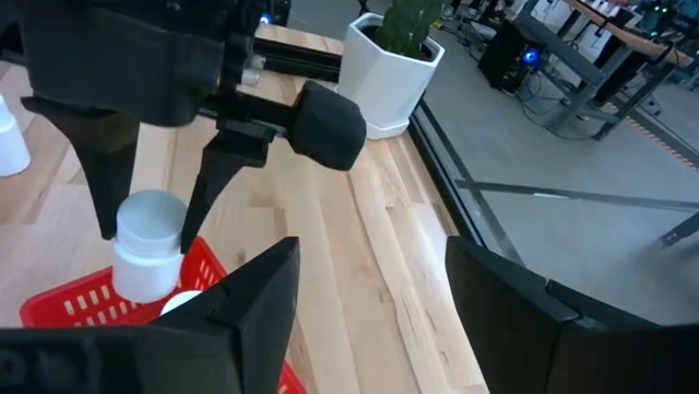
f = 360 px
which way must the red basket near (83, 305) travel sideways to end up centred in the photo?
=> Right.
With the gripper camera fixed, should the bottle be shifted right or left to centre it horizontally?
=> Right.
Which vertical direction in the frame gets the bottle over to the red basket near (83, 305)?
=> Down.
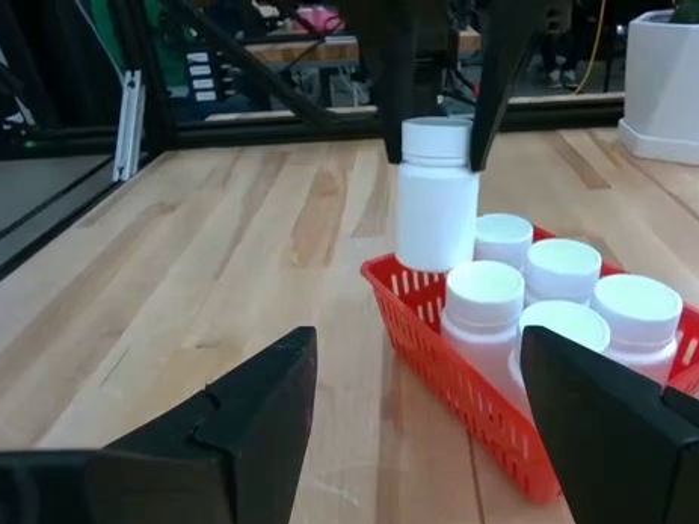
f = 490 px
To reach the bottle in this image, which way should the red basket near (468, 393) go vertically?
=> Up.
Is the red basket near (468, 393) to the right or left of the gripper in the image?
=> Right.
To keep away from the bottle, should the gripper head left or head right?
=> Left.
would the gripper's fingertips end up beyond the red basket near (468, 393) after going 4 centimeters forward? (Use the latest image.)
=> No.
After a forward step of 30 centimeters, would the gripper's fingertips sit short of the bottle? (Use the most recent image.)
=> No.
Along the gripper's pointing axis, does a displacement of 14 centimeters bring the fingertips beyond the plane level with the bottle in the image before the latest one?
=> Yes.
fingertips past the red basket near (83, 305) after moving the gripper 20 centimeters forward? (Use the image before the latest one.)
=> Yes.
